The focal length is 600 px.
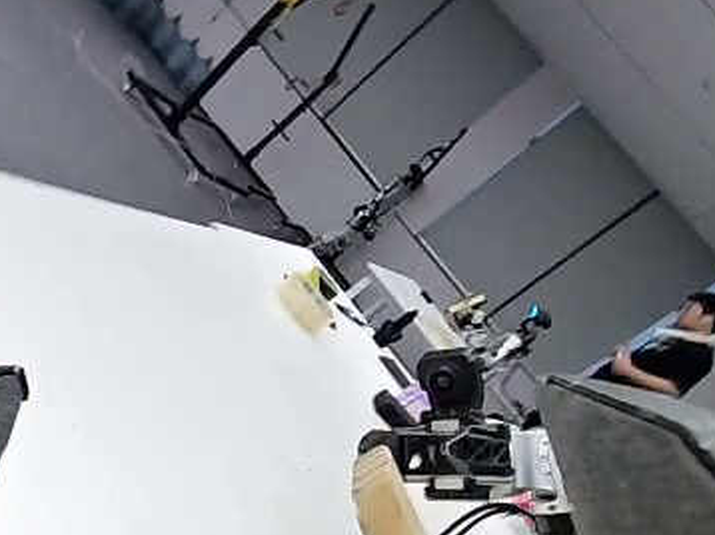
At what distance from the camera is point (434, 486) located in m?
0.419

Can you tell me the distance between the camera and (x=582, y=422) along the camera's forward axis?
88 millimetres

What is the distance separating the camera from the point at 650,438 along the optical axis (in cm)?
7.1

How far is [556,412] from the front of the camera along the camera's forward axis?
0.318 feet

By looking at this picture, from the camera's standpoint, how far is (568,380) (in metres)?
0.095

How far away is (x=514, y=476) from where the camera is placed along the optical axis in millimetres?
405
